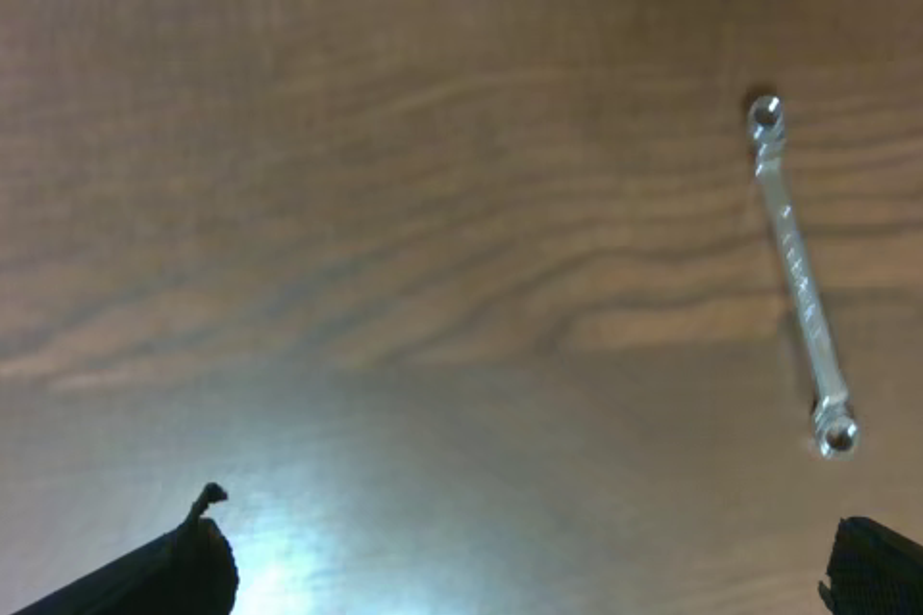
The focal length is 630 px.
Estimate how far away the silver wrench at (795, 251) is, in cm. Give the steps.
Actual size: about 16.6 cm
Edges: (761, 99), (842, 457)
Size in the image = sqrt((842 - 761)^2 + (457 - 99)^2) = 367 px
Depth = focal length * actual size / size in the image = 630 * 16.6 / 367 = 28.5 cm
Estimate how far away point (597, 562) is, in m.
0.294
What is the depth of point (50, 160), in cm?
25.9
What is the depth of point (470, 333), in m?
0.278
